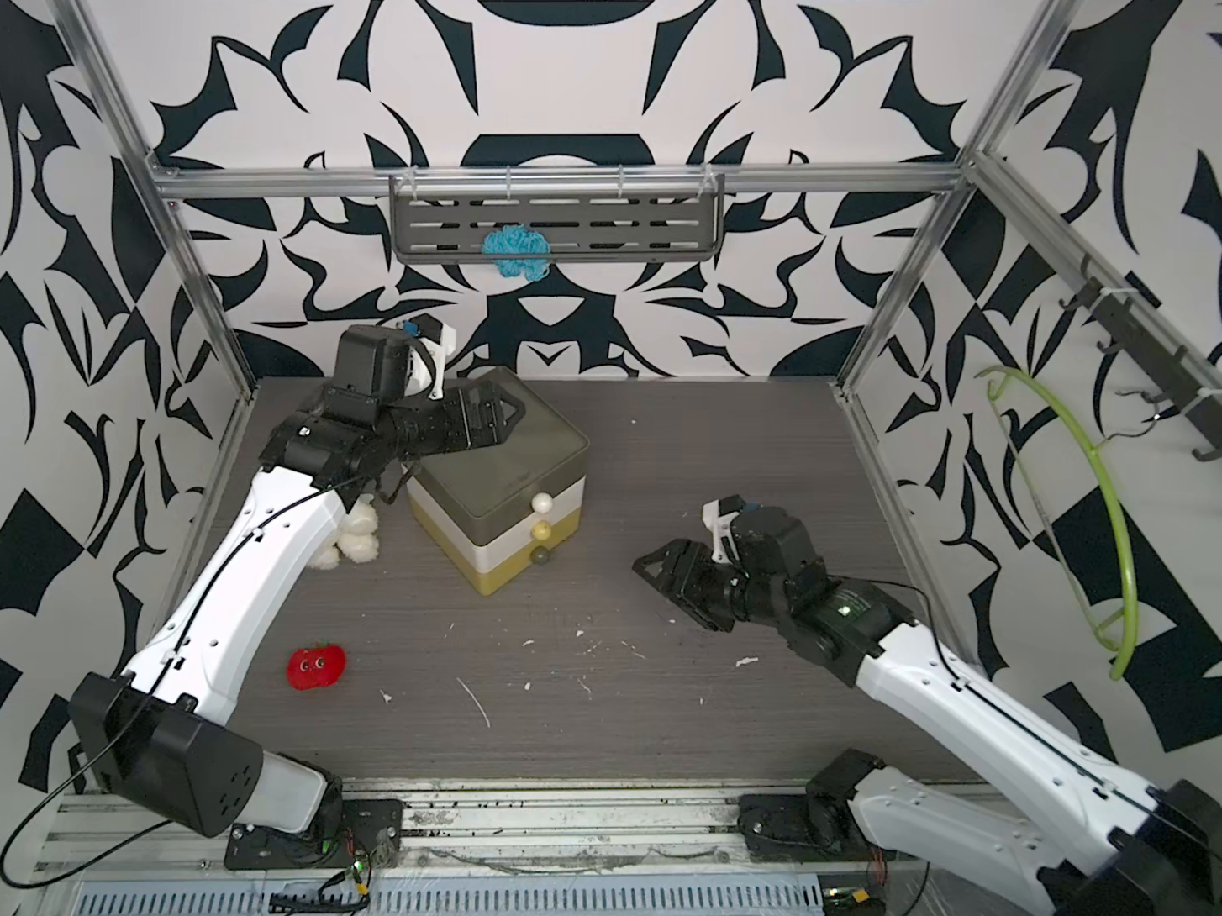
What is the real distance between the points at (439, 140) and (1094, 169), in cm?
82.1
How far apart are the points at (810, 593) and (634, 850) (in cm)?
38.9
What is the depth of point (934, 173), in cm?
94.8
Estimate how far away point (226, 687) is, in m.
0.43
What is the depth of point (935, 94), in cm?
87.9
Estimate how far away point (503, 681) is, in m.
0.87
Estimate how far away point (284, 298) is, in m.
1.12
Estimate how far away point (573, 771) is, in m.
0.80
